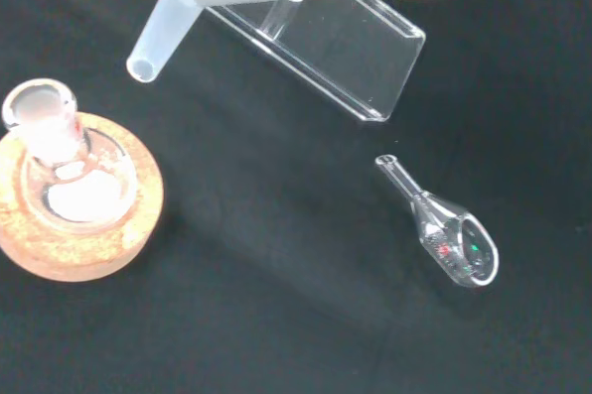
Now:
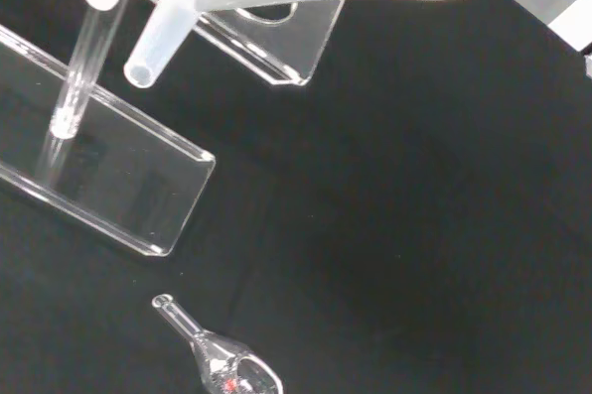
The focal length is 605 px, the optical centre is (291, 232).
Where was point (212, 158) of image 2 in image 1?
[421, 34]
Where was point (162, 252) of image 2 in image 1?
[381, 117]
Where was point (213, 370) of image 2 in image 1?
[432, 230]
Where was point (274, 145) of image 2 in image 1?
[478, 29]
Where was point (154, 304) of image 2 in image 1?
[378, 162]
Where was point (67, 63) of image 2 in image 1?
out of view
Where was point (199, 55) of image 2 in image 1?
out of view
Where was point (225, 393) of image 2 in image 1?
[440, 255]
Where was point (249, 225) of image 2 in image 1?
[457, 103]
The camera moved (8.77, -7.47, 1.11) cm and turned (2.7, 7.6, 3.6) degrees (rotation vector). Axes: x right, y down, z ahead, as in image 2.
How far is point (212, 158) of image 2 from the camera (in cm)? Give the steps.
Same point in image 1: (421, 34)
Lens distortion: small
With the camera's turn undone = (421, 34) rotated by (-2.7, -7.6, -3.6) degrees = (326, 63)
Shift in x = 326 − 212 = 114 px
Pixels from centre = 326 − 291 = 35 px
Depth = (focal length × move right − pixels from centre × move ahead) ÷ shift = (605 × 8.77 − 35 × 1.11) ÷ 114 = (5305.85 − 38.85) ÷ 114 = 5267 ÷ 114 = 46.2 cm
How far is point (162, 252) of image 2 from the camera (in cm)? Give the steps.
Same point in image 1: (381, 117)
Lens distortion: small
With the camera's turn undone = (381, 117) rotated by (-2.7, -7.6, -3.6) degrees = (293, 145)
Shift in x = 293 − 162 = 131 px
Pixels from centre = 293 − 291 = 2 px
Depth = (focal length × move right − pixels from centre × move ahead) ÷ shift = (605 × 8.77 − 2 × 1.11) ÷ 131 = (5305.85 − 2.22) ÷ 131 = 5303.63 ÷ 131 = 40.5 cm
